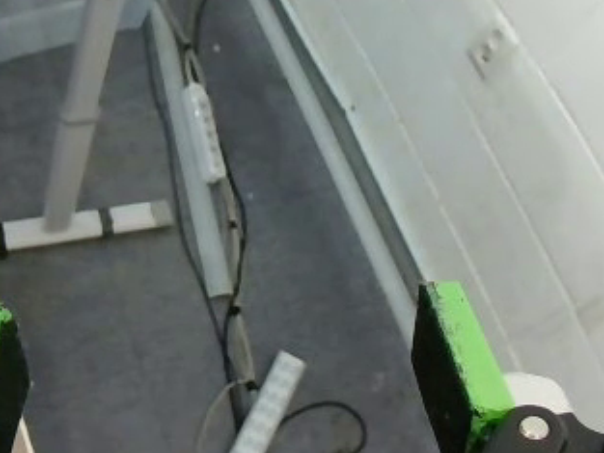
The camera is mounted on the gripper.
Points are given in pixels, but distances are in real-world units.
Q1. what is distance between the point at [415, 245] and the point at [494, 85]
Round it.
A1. 48 centimetres.

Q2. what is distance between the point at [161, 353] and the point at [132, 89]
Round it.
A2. 66 centimetres.

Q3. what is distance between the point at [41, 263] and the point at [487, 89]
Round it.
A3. 97 centimetres.

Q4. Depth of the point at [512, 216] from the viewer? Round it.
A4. 138 centimetres.

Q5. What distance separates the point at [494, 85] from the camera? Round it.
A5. 135 centimetres.

